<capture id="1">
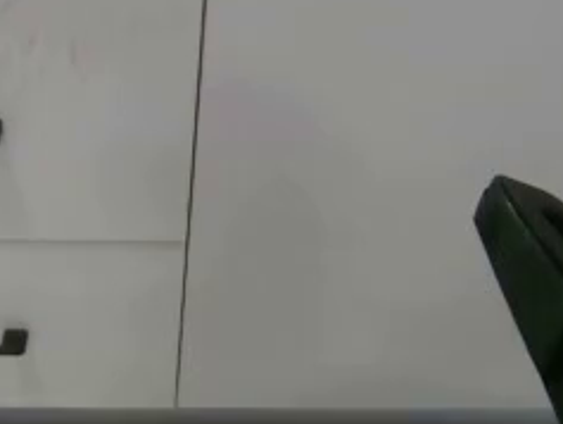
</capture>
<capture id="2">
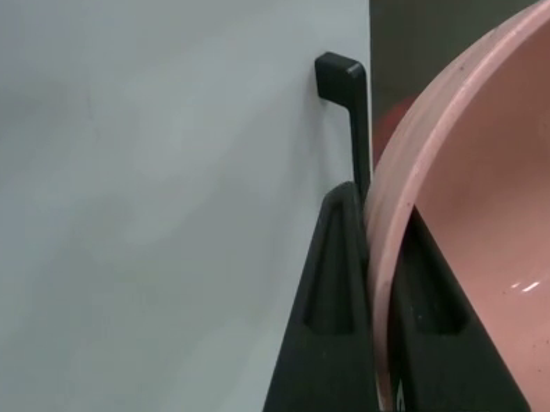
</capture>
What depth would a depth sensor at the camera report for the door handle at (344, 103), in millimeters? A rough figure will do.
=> 228
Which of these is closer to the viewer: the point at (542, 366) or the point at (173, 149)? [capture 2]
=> point at (542, 366)
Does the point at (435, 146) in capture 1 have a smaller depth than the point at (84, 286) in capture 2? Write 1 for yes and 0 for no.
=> 0
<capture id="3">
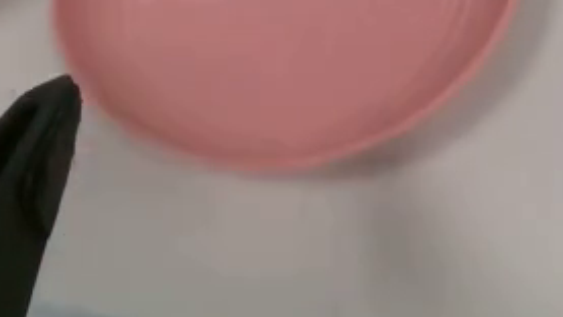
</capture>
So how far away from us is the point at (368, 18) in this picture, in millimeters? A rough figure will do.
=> 229
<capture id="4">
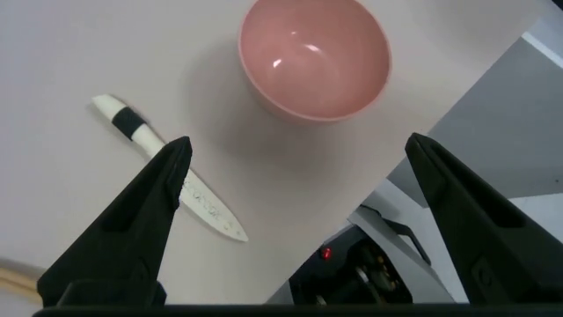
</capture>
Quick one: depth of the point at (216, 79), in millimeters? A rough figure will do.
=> 332
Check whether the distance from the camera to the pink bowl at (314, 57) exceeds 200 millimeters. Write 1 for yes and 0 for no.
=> 1
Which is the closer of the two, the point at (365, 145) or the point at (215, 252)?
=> point at (215, 252)
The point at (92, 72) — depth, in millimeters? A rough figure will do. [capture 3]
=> 235
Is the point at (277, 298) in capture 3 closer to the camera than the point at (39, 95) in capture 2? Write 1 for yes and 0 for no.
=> 0
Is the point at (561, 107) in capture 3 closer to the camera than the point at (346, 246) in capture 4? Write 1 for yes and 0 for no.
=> 1
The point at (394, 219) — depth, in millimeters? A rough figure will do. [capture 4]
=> 1095
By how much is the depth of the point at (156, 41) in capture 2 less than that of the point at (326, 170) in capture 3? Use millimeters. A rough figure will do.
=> 49
